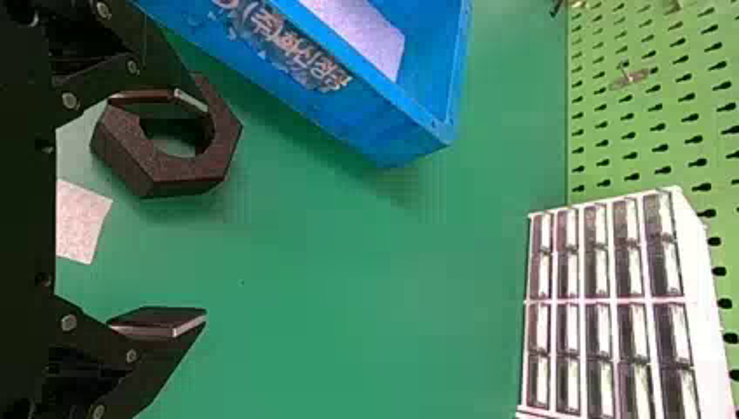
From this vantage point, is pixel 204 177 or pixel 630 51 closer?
pixel 204 177

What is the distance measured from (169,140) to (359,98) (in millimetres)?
175

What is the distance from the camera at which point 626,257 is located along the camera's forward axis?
0.532 meters

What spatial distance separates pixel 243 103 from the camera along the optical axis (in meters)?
0.362

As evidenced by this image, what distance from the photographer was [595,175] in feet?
2.586

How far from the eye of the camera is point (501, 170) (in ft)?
2.149

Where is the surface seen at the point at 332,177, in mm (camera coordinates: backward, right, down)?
(-415, -43, -39)

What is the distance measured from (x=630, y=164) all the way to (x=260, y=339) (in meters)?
0.766

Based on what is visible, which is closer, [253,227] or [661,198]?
[253,227]

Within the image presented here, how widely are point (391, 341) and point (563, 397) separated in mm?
281

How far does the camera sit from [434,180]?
1.742 ft

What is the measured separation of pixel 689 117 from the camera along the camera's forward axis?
2.294ft

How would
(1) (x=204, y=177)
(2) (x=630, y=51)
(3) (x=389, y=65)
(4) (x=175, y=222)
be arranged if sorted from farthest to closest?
(2) (x=630, y=51), (3) (x=389, y=65), (4) (x=175, y=222), (1) (x=204, y=177)

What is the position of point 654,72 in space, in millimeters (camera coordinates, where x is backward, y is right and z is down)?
(-797, 607, -301)

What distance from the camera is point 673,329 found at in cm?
45.7

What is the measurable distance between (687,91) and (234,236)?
86.4 centimetres

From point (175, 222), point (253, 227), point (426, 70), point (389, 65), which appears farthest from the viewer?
point (389, 65)

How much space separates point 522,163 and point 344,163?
0.422m

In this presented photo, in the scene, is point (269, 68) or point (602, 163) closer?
point (269, 68)

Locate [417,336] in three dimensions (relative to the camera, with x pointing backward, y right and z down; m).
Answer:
(-0.454, 0.056, 0.149)

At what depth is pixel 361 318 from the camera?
0.405 metres

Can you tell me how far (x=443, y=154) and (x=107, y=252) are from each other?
1.400 feet

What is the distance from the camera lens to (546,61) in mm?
885
